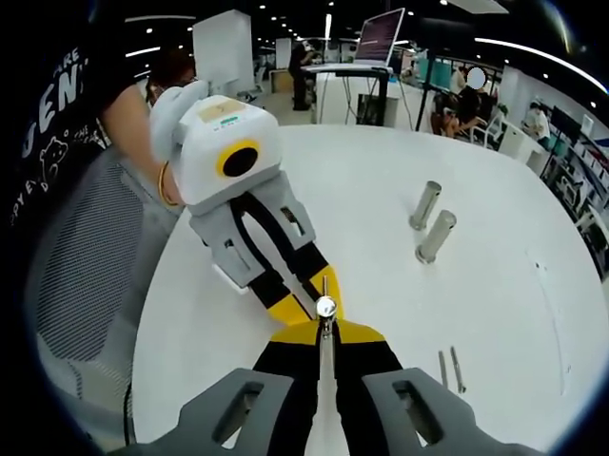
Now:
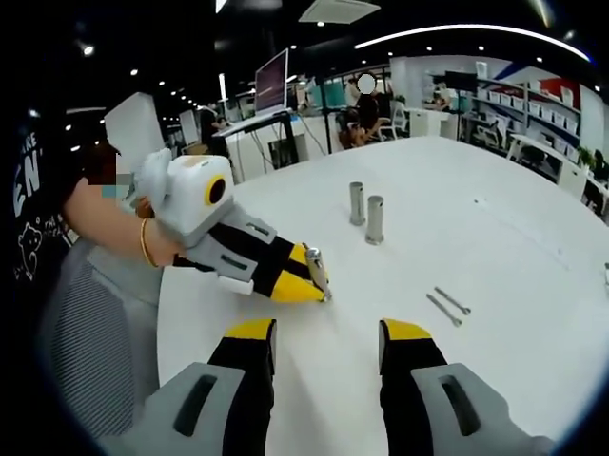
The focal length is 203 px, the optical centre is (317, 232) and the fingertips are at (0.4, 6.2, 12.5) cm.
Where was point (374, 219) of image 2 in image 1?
[435, 237]
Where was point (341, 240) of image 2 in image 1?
[391, 242]
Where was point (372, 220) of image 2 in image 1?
[433, 237]
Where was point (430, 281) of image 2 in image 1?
[452, 337]
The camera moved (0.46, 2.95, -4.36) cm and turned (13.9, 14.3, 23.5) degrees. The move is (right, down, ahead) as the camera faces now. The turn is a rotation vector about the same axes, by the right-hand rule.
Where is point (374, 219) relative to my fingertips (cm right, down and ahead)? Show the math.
In image 1: (435, 237)
Lens distortion: too large to triangulate
Estimated depth ≈ 24.7 cm
Right of the camera ≈ 7.2 cm
Down from the camera ≈ -1.5 cm
Offset = (right, down, depth) - fingertips = (7.2, -1.5, 24.7) - (0.4, 6.2, 12.5) = (6.8, -7.7, 12.2) cm
If I closed now, would that point be between the fingertips? no
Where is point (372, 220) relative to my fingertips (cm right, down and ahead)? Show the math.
In image 1: (433, 237)
Lens distortion: too large to triangulate
Estimated depth ≈ 25.0 cm
Right of the camera ≈ 7.0 cm
Down from the camera ≈ -1.4 cm
Offset = (right, down, depth) - fingertips = (7.0, -1.4, 25.0) - (0.4, 6.2, 12.5) = (6.6, -7.6, 12.5) cm
If I closed now, would that point be between the fingertips? no
